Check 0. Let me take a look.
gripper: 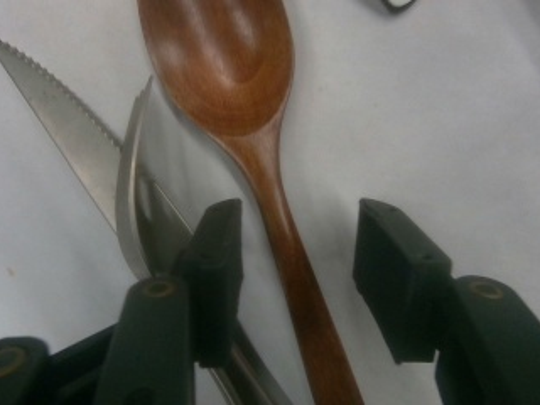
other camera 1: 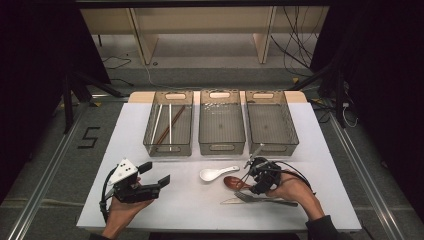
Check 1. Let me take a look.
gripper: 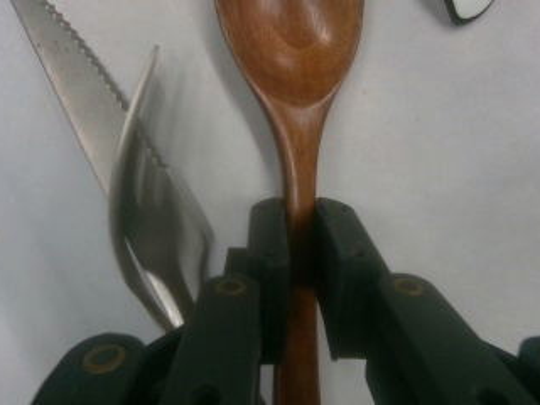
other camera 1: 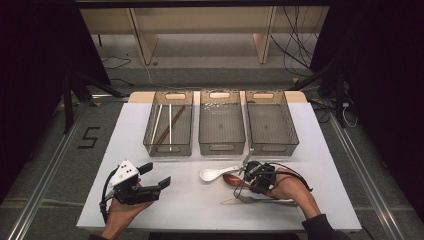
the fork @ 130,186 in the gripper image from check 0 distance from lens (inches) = 4.5
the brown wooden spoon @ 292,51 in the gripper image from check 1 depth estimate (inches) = 3.1
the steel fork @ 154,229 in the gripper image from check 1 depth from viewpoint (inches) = 4.2
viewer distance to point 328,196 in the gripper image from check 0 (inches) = 4.7
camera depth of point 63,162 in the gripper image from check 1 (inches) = 4.2
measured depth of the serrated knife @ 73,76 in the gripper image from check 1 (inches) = 4.1
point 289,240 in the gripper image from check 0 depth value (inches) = 4.3
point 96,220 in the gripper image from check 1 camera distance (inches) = 4.3
